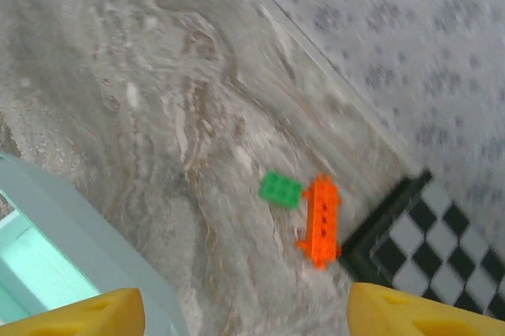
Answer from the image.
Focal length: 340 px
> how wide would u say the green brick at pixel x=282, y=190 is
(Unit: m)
I'd say 0.035 m.
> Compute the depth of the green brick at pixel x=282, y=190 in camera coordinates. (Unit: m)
About 0.410 m.
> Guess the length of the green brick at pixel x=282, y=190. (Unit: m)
I'd guess 0.050 m.
